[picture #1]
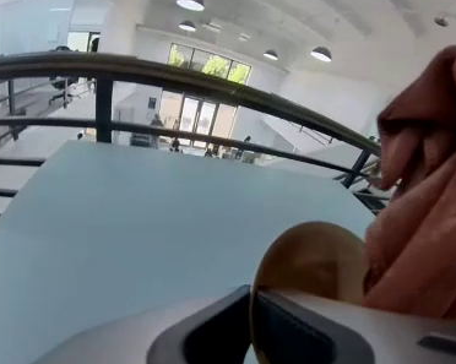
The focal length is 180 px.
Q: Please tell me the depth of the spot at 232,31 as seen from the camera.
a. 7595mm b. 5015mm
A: b.
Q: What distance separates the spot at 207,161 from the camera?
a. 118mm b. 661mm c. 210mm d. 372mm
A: b.
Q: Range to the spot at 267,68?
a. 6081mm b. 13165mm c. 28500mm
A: a.
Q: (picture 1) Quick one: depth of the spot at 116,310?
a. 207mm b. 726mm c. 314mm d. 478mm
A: a.
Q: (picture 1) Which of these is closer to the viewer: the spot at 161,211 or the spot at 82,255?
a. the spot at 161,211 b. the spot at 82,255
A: b.
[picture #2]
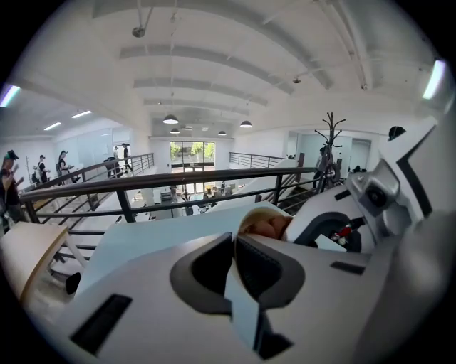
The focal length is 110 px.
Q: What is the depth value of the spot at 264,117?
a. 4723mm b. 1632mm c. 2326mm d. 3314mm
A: a.
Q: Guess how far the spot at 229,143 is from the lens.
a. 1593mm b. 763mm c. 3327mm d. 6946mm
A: d.
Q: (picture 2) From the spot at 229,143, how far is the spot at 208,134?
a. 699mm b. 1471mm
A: b.
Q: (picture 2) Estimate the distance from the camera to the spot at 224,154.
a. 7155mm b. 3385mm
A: a.
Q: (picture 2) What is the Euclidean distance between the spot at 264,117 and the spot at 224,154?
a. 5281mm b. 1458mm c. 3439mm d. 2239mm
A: c.
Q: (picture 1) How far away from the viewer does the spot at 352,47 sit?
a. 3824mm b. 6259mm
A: a.
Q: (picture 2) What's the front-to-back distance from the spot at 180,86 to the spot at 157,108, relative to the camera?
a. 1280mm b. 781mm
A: a.
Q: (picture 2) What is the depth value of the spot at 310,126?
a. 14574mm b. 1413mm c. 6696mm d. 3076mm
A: d.
